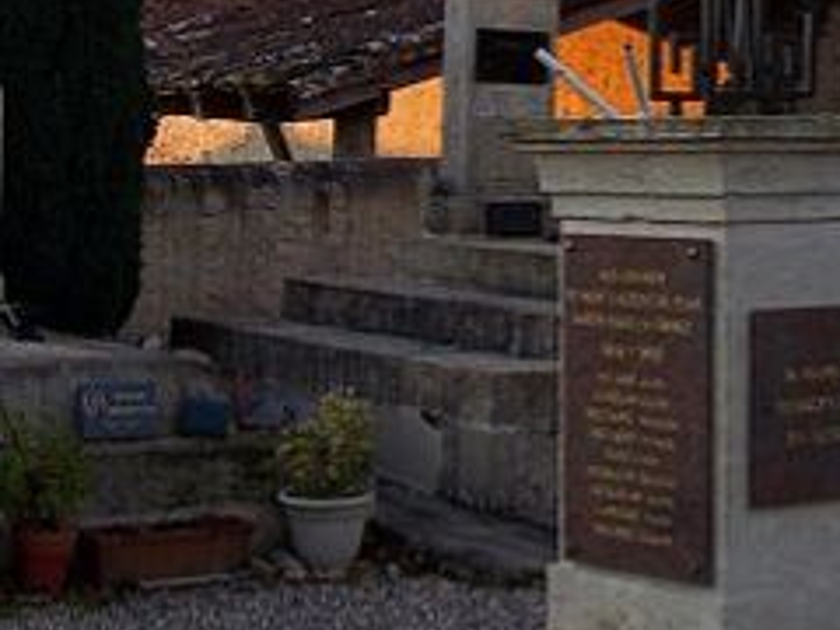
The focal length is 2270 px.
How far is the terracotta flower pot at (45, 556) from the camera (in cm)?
959.4
